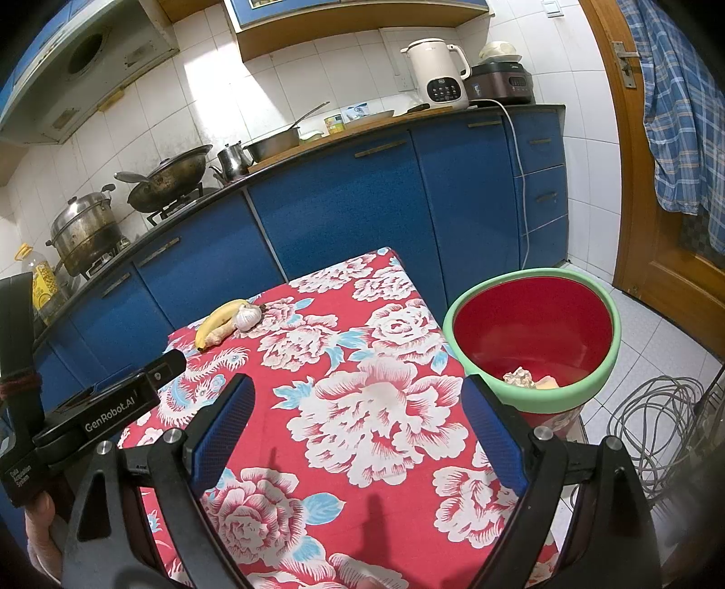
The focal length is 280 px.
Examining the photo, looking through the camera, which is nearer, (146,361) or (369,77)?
(146,361)

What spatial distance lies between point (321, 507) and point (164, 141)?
131.7cm

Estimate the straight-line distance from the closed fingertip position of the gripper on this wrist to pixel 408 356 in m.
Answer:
0.191

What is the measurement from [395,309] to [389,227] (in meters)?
0.442

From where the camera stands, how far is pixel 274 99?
35.33 inches

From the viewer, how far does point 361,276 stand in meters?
0.509

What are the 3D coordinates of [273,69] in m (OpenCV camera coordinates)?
(-0.365, -0.968, 0.825)

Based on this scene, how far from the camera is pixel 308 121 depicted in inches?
38.45

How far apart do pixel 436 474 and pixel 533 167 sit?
108.9cm

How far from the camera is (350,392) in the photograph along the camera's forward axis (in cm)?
29.4

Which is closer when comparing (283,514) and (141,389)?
(141,389)

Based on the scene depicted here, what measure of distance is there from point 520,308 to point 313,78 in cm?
117.0

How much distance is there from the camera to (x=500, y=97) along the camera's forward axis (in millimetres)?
814

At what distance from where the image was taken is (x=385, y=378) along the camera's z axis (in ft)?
0.965

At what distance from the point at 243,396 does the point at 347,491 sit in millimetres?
159

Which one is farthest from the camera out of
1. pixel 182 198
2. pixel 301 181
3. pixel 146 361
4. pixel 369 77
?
pixel 369 77

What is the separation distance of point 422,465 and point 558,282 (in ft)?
1.124

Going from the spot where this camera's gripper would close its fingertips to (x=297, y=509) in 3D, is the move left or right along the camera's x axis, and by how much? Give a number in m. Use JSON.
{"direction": "left", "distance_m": 0.057}

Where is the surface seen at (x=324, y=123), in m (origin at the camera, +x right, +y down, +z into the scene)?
(-0.155, -0.743, 0.995)

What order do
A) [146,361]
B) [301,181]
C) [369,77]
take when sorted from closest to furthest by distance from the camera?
[301,181] → [146,361] → [369,77]

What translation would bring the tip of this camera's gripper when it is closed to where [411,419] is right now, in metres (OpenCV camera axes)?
(0.046, 0.076, 0.113)

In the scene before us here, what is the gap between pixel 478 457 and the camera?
0.188 m

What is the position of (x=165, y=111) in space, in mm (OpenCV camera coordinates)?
(-826, -798, 750)

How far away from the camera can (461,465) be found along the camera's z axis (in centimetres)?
18.7

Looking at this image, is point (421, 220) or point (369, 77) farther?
point (369, 77)

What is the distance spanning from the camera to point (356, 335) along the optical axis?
0.370 meters

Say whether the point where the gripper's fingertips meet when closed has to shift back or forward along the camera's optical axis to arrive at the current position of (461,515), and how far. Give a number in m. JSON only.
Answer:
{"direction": "forward", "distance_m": 0.023}
